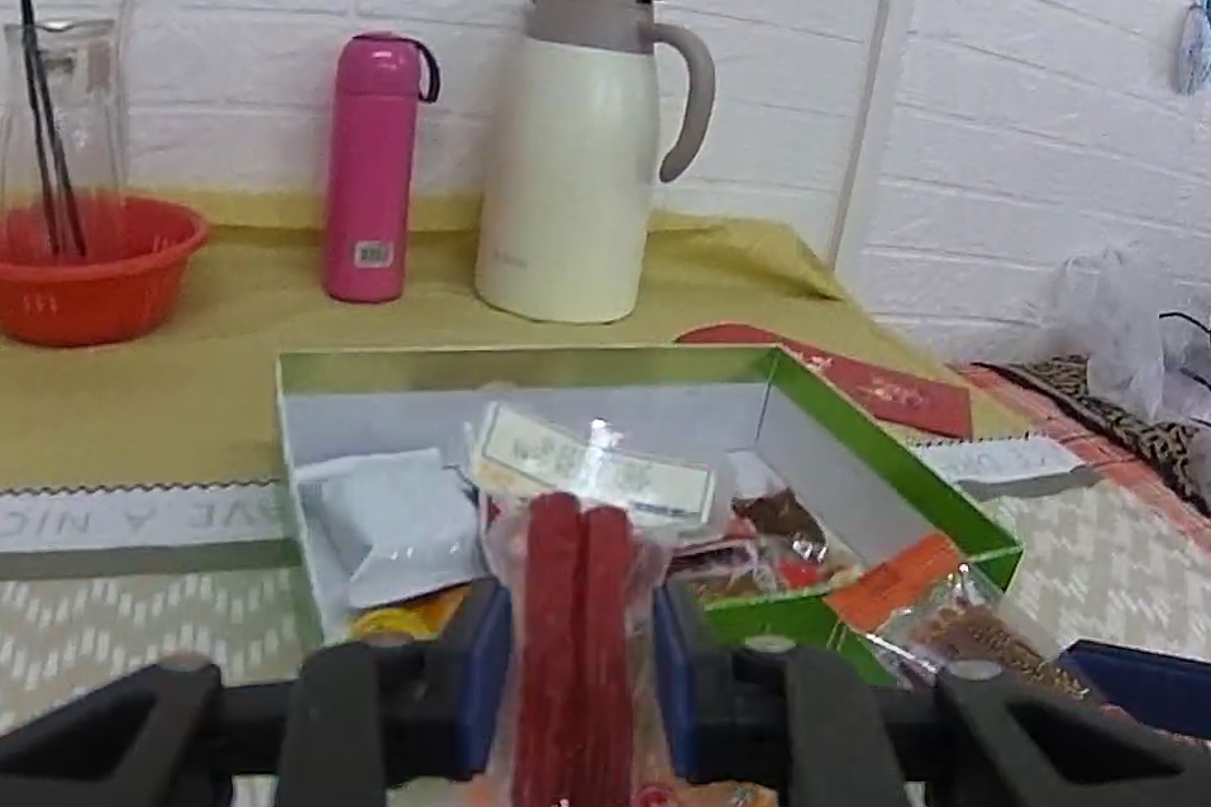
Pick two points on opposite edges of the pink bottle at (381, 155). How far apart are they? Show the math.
True span ≈ 20.0 cm
Edge pixels: (369, 301), (391, 34)
Apparent span = sqrt((391 - 369)^2 + (301 - 34)^2) = 268 px
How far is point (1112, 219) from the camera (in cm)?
106.9
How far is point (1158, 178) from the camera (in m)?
1.072
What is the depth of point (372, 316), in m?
0.674
